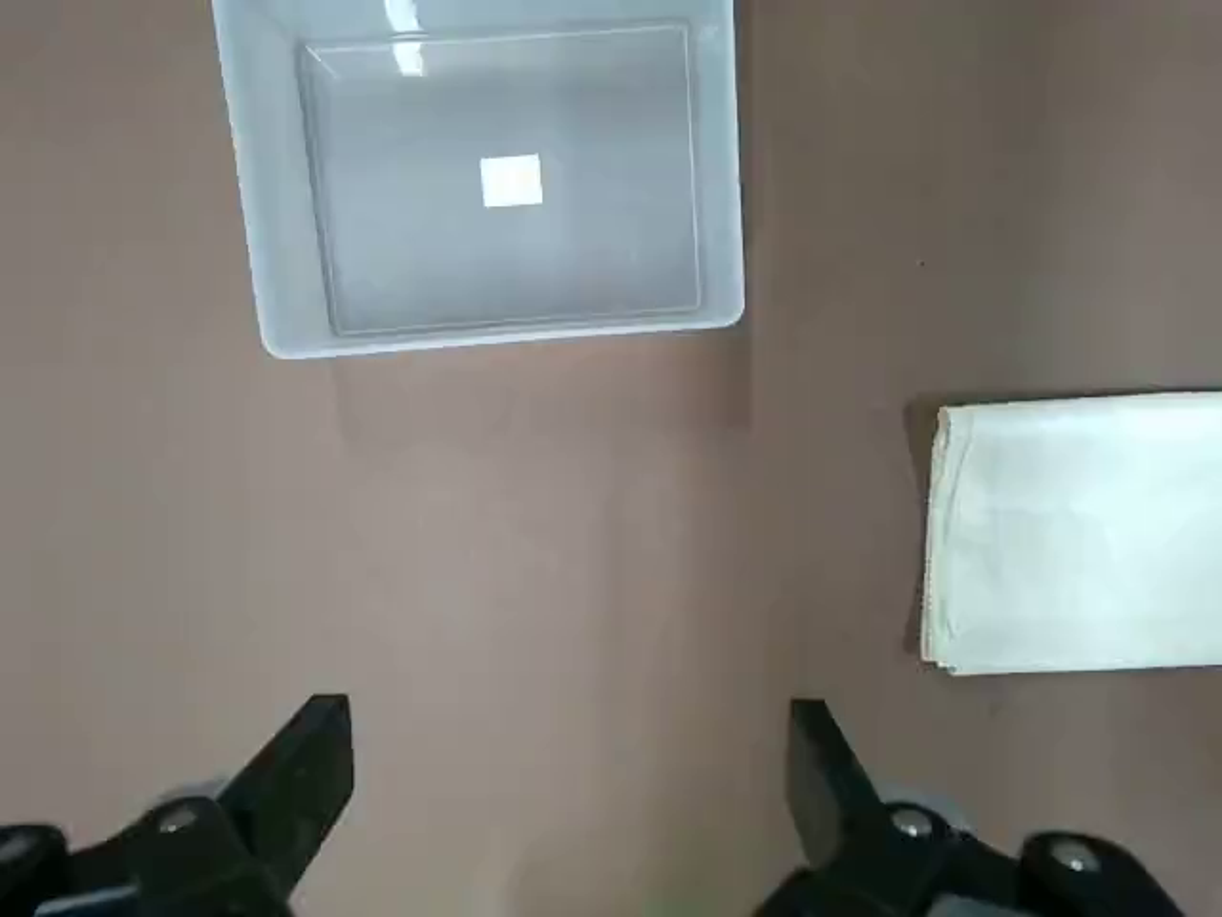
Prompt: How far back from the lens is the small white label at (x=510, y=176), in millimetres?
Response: roughly 571 millimetres

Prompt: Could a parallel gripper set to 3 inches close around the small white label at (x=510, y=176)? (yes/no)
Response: yes

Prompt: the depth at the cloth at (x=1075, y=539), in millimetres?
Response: roughly 624 millimetres

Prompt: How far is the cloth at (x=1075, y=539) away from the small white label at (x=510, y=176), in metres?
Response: roughly 0.554 metres

